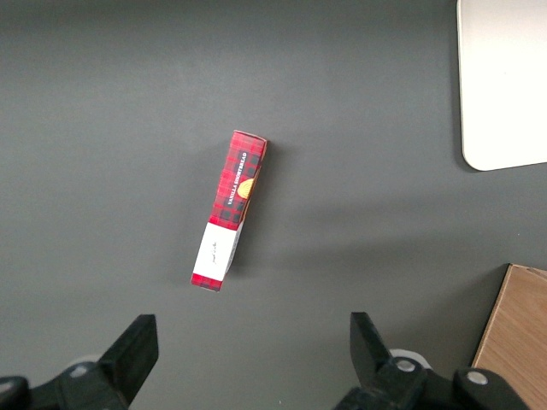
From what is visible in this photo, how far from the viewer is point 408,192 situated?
51.0 centimetres

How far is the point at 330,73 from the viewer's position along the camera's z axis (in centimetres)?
48.0

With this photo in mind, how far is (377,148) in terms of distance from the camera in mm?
498

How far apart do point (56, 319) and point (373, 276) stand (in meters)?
0.532

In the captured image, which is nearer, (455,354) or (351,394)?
(351,394)

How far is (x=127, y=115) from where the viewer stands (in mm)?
494

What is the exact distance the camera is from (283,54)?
18.74 inches

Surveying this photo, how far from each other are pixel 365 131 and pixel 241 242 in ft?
0.838

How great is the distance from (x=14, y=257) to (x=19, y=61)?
303mm

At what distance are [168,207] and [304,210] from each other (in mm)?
213

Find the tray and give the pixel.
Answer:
(505,86)

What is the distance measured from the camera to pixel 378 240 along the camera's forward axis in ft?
1.721

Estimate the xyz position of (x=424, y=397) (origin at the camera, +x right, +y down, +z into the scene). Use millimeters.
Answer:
(44, 56, 97)

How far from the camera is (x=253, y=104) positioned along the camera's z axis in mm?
490

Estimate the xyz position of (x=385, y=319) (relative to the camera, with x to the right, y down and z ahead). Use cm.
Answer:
(18.3, 18.2, 54.9)

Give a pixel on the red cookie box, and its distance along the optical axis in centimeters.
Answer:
(228, 209), 42.2 centimeters

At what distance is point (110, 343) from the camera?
56.1cm

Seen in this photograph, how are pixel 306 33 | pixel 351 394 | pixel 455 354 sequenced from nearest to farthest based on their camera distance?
pixel 351 394 → pixel 306 33 → pixel 455 354
